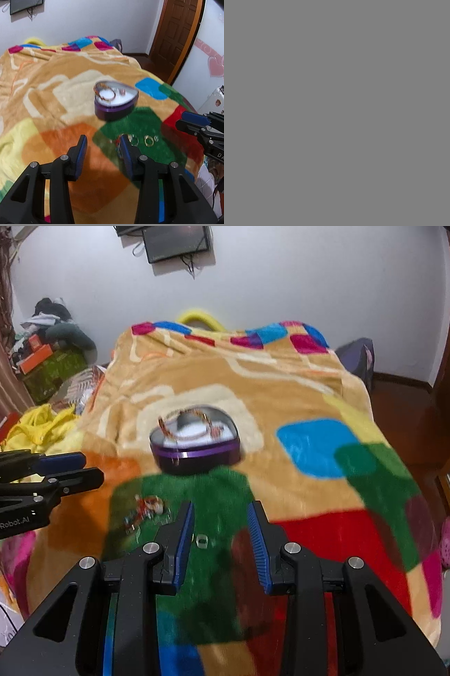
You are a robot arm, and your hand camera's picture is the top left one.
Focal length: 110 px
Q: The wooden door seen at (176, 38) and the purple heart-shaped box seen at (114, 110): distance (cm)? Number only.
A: 195.8
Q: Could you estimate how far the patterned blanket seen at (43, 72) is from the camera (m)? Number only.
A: 0.260
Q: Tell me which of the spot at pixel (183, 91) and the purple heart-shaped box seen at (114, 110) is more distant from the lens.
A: spot at pixel (183, 91)
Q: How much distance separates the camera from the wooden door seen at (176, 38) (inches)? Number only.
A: 47.7
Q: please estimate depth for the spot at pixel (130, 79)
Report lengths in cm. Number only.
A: 31.4
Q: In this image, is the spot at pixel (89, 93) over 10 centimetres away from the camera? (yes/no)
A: Yes.
